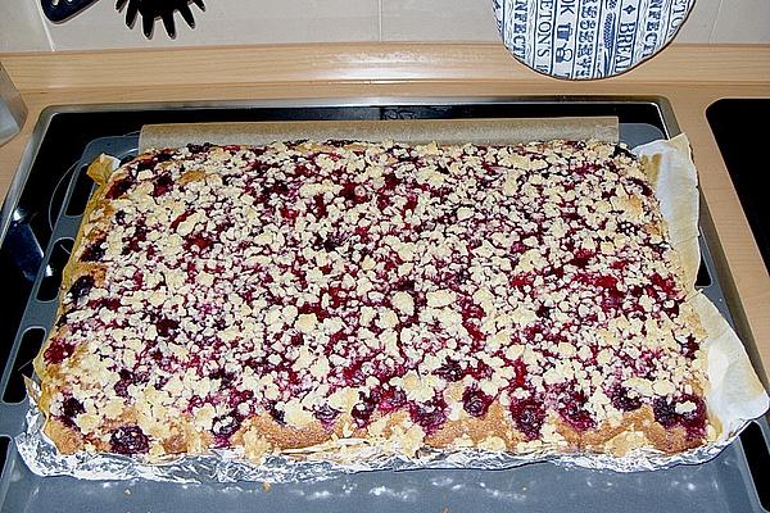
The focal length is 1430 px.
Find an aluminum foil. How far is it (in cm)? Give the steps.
Position in the image: (318, 471)
Endpoints: (26, 461), (744, 425)
Apparent span = sqrt((744 - 26)^2 + (461 - 425)^2) = 719 px
Physical span ≈ 44.3 cm
Distance from the camera = focal length * physical span / apparent span = 1430 * 44.3 / 719 = 88.1 cm
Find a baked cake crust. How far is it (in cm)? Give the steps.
Position in the image: (374, 305)
Endpoints: (60, 305), (687, 305)
Apparent span = 687 - 60 = 627 px
Physical span ≈ 39.6 cm
Distance from the camera = focal length * physical span / apparent span = 1430 * 39.6 / 627 = 90.3 cm
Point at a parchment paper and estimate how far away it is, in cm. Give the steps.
Position in the image: (381, 132)
Endpoints: (143, 132), (616, 128)
Apparent span = sqrt((616 - 143)^2 + (132 - 128)^2) = 473 px
Physical span ≈ 34.6 cm
Distance from the camera = focal length * physical span / apparent span = 1430 * 34.6 / 473 = 104.6 cm
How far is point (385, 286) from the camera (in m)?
0.916
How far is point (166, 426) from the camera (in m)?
0.862
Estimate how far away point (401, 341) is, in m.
0.888
